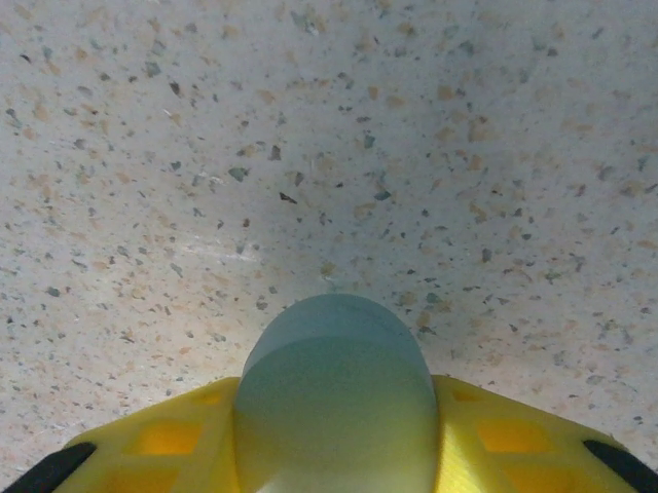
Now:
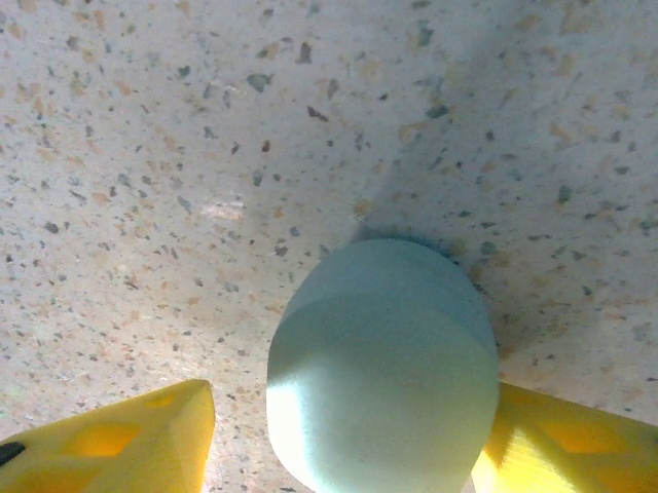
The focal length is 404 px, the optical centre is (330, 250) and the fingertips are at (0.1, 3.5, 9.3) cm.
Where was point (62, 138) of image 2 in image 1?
[66, 217]
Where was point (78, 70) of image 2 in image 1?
[84, 164]
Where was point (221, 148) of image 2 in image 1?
[208, 224]
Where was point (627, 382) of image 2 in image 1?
[555, 400]
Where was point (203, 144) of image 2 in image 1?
[192, 221]
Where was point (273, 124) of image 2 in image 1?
[252, 206]
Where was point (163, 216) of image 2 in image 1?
[158, 279]
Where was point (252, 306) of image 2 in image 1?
[238, 353]
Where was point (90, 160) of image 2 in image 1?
[92, 235]
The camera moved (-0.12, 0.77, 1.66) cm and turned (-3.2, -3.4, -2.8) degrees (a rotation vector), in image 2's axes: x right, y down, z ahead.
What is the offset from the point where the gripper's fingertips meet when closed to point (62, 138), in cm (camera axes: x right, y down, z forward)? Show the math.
In image 1: (66, 217)
Lens distortion: small
Without the rotation = (66, 217) rotated by (3.2, 3.4, 2.8) degrees = (100, 184)
Parallax in y = 184 - 138 = 46 px
Pixels from centre = 184 - 250 = -66 px
Depth = (focal length * move down - pixels from centre * move ahead) / parallax = (404 * 0.77 - (-66) * 1.66) / 46 = (311.08 - (-109.56)) / 46 = 420.64 / 46 = 9.1 cm
Right of the camera = (x - centre x) * depth / focal length = (62 - 330) * 9.1 / 404 = -6.0 cm
Down from the camera = (y - centre y) * depth / focal length = (138 - 250) * 9.1 / 404 = -2.5 cm
From the fingertips = (right, down, depth) - fingertips = (-6.0, -2.5, 9.1) - (0.1, 3.5, 9.3) = (-6.1, -6.0, -0.2) cm
Between the fingers? no
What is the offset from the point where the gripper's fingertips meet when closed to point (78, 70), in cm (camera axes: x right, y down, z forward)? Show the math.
In image 1: (84, 164)
Lens distortion: small
Without the rotation = (84, 164) rotated by (3.2, 3.4, 2.8) degrees = (117, 132)
Parallax in y = 132 - 70 = 62 px
Pixels from centre = 132 - 250 = -118 px
Depth = (focal length * move down - pixels from centre * move ahead) / parallax = (404 * 0.77 - (-118) * 1.66) / 62 = (311.08 - (-195.88)) / 62 = 506.96 / 62 = 8.2 cm
Right of the camera = (x - centre x) * depth / focal length = (78 - 330) * 8.2 / 404 = -5.1 cm
Down from the camera = (y - centre y) * depth / focal length = (70 - 250) * 8.2 / 404 = -3.7 cm
From the fingertips = (right, down, depth) - fingertips = (-5.1, -3.7, 8.2) - (0.1, 3.5, 9.3) = (-5.2, -7.2, -1.1) cm
Between the fingers? no
